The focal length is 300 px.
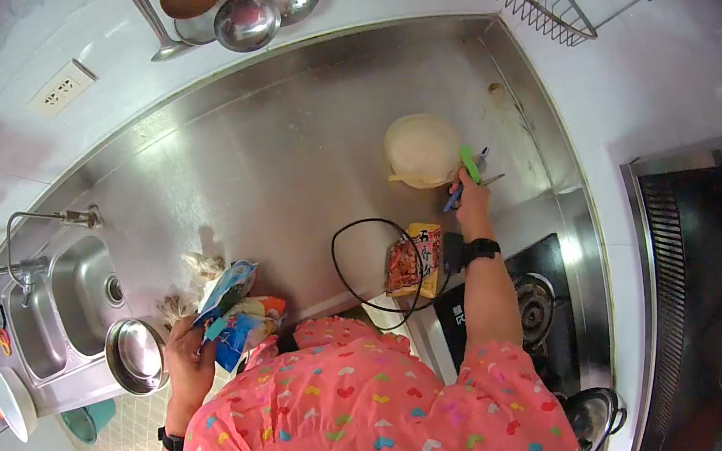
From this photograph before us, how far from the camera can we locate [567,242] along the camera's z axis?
672 millimetres

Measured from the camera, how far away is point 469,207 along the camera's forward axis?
1.717ft

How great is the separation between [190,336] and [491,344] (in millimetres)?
384

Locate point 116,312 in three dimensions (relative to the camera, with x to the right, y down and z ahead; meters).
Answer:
(-0.698, 0.231, 0.608)

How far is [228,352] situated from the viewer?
35.5 centimetres

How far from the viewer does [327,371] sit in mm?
262

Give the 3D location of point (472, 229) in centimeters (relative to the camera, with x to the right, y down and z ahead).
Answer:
(20.0, 0.6, 50.7)

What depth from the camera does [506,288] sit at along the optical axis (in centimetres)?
42.2

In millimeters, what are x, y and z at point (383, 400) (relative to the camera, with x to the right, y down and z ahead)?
(20, 148, 221)

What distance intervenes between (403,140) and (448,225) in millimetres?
217

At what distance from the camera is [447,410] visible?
205mm

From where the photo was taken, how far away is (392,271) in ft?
1.92

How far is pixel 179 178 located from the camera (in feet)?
1.79

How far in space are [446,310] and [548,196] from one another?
408 millimetres

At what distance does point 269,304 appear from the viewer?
46.2 centimetres
